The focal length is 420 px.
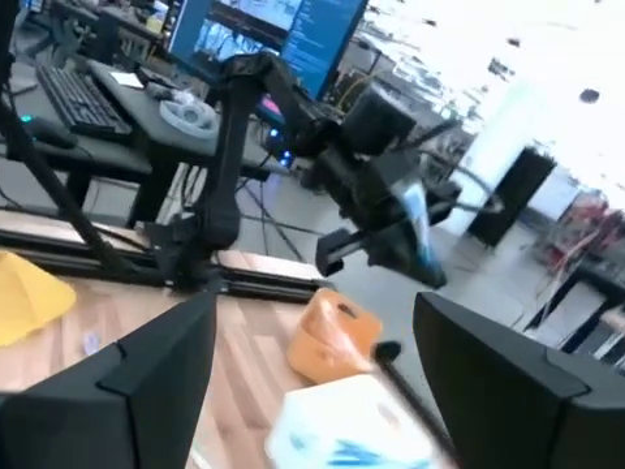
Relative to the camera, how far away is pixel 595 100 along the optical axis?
4201mm

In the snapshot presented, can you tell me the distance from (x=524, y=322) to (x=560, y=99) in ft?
7.450

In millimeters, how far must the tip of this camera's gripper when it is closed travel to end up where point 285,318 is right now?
746

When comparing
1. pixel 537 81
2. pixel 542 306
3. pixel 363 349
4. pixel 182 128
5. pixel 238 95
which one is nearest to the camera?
pixel 238 95

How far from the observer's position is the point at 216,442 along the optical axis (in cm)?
51.0

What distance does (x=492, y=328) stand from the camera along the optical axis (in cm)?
8.6

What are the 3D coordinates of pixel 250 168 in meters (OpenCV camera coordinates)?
(-0.180, -0.190, 1.212)

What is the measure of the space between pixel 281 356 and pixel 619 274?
337.4 cm

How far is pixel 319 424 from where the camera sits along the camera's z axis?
55.3 centimetres

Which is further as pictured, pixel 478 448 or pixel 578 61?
pixel 578 61

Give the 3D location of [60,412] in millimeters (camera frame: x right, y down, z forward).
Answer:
(-26, 18, 41)

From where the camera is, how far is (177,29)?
1181 millimetres

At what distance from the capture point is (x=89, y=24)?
302.0 centimetres

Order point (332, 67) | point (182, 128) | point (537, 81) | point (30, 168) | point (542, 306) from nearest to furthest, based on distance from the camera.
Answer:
point (30, 168), point (332, 67), point (182, 128), point (542, 306), point (537, 81)

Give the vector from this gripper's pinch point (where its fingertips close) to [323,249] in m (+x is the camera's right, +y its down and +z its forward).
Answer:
(0.009, -0.004, 0.324)

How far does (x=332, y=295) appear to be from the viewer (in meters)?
0.851

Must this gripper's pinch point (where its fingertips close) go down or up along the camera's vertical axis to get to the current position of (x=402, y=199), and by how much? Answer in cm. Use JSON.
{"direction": "up", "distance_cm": 5.4}

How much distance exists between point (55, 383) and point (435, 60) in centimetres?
546.2

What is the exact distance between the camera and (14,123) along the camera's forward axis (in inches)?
19.09

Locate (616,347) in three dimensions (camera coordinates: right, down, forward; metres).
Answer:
(2.029, 0.756, 2.998)

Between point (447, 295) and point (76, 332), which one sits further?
point (447, 295)

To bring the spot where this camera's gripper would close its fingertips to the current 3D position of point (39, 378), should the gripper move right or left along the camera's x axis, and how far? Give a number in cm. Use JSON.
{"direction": "left", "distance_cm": 31.3}

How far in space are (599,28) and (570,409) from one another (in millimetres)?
4924

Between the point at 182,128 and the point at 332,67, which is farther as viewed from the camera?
the point at 182,128

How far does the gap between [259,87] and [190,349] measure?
69.6 centimetres

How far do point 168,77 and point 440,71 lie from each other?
4.390 metres

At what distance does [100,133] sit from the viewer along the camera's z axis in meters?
0.967
